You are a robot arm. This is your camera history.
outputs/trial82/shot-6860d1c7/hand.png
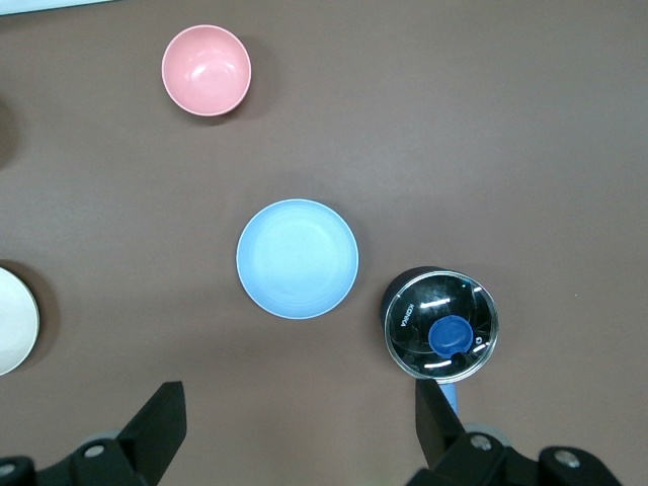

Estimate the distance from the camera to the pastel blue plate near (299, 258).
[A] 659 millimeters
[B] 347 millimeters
A
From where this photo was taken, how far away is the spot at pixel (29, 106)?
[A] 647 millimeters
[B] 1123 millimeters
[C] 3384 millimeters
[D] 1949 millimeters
A
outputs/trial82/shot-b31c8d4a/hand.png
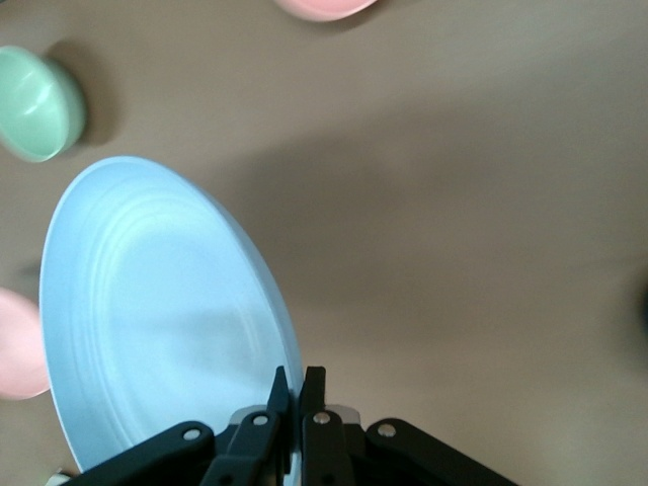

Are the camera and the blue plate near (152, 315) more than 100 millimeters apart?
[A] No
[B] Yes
B
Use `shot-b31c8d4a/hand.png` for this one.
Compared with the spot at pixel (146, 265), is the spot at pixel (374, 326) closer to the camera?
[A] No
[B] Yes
A
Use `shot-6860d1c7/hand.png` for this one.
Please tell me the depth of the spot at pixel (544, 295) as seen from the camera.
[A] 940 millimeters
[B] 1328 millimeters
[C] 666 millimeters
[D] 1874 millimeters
C
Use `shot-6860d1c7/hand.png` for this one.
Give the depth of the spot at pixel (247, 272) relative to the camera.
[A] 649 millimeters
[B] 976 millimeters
A
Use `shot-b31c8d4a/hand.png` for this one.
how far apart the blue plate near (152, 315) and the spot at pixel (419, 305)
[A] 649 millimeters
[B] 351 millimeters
B
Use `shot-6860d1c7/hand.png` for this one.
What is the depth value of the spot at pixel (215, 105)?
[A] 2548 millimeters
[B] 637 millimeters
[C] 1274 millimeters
B
